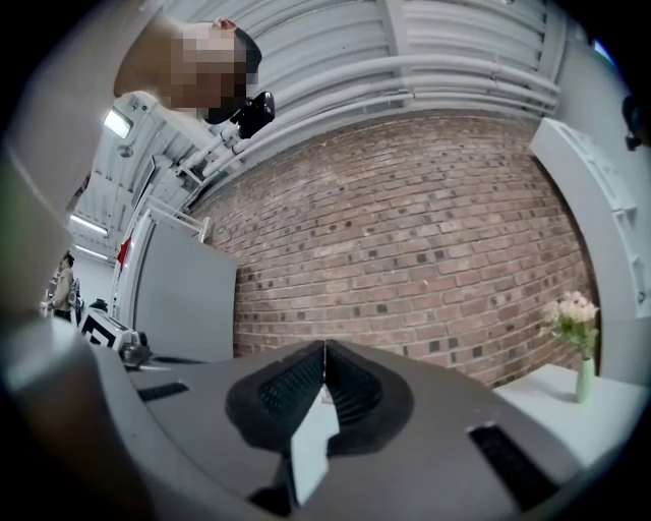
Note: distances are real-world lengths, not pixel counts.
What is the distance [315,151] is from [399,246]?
3.178 ft

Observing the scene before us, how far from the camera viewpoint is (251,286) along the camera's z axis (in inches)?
33.30

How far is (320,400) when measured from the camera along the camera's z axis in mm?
478

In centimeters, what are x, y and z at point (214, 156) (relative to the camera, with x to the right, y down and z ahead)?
(-120.8, -109.2, 123.9)

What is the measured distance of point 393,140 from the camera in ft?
2.714

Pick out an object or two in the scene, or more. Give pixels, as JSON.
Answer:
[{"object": "white ribbed ceiling", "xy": [428, 40]}]

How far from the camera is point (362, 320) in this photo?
0.590 meters

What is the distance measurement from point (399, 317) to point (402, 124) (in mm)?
1289

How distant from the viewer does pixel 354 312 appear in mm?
610

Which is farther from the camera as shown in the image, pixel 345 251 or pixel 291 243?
pixel 291 243

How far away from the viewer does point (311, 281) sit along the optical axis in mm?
722

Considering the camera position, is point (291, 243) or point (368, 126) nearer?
point (291, 243)

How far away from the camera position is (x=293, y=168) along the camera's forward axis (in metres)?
1.060

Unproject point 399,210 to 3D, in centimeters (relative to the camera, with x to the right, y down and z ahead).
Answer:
(34.3, -23.1, 67.7)

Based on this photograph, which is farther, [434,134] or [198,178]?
[198,178]

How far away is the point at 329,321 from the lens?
0.637m

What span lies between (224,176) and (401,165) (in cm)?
190.6

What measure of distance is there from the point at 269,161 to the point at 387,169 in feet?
3.549
